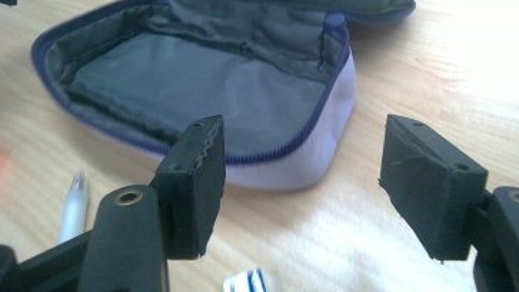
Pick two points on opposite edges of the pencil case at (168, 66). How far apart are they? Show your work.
Physical size ≈ 21.8 cm
Endpoints: (31, 51), (355, 88)
Apparent size = √((355 - 31)² + (88 - 51)²) = 326 px
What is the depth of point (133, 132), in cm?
18.6
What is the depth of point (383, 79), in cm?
21.4
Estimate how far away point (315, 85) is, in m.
0.21
